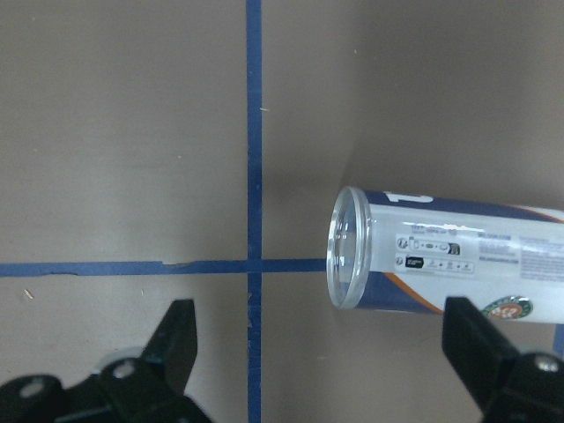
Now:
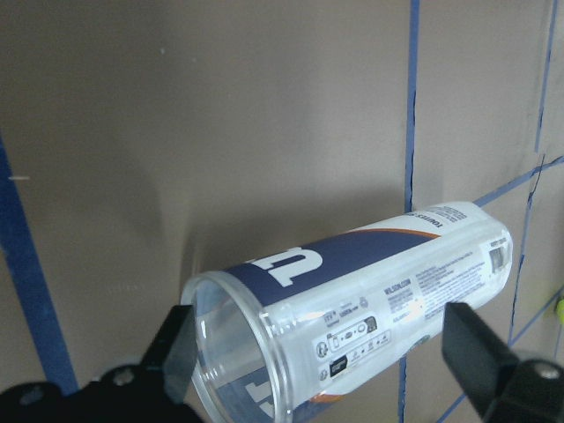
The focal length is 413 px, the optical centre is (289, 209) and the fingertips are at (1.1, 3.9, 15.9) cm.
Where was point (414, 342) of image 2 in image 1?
[505, 294]
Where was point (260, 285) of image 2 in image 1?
[374, 196]
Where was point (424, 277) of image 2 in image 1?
[529, 242]
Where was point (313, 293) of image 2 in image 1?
[410, 210]
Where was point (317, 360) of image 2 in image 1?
[396, 247]
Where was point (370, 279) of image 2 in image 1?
[467, 221]
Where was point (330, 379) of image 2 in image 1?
[405, 268]
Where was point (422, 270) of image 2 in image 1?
[529, 237]
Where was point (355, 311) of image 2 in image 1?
[442, 234]
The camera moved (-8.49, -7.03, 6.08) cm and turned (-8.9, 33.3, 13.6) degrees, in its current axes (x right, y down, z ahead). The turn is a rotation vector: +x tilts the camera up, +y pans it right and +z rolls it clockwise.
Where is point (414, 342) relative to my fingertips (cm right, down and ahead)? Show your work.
Same point in image 1: (505, 294)
Lens distortion: small
With the camera's turn undone = (505, 294) rotated by (8.9, -33.3, -13.6) degrees = (253, 202)
Parallax in x = 253 - 414 = -161 px
Pixels from centre = 253 - 289 = -36 px
Depth = (focal length * move right - pixels from centre * move ahead) / parallax = (413 * (-8.49) - (-36) * 6.08) / (-161) = (-3506.37 - (-218.88)) / (-161) = -3287.49 / (-161) = 20.4 cm
Right of the camera = (x - centre x) * depth / focal length = (414 - 289) * 20.4 / 413 = 6.2 cm
Down from the camera = (y - centre y) * depth / focal length = (342 - 209) * 20.4 / 413 = 6.6 cm
From the fingertips = (right, down, depth) - fingertips = (6.2, 6.6, 20.4) - (1.1, 3.9, 15.9) = (5.1, 2.7, 4.5) cm
If I closed now, would that point be between the fingertips? no
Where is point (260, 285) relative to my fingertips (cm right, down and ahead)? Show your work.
Same point in image 1: (374, 196)
Lens distortion: small
With the camera's turn undone = (374, 196) rotated by (8.9, -33.3, -13.6) degrees = (111, 136)
Parallax in x = 111 - 260 = -149 px
Pixels from centre = 111 - 289 = -178 px
Depth = (focal length * move right - pixels from centre * move ahead) / parallax = (413 * (-8.49) - (-178) * 6.08) / (-149) = (-3506.37 - (-1082.24)) / (-149) = -2424.13 / (-149) = 16.3 cm
Right of the camera = (x - centre x) * depth / focal length = (260 - 289) * 16.3 / 413 = -1.1 cm
Down from the camera = (y - centre y) * depth / focal length = (285 - 209) * 16.3 / 413 = 3.0 cm
From the fingertips = (right, down, depth) - fingertips = (-1.1, 3.0, 16.3) - (1.1, 3.9, 15.9) = (-2.2, -0.9, 0.4) cm
If I closed now, would that point be between the fingertips? maybe
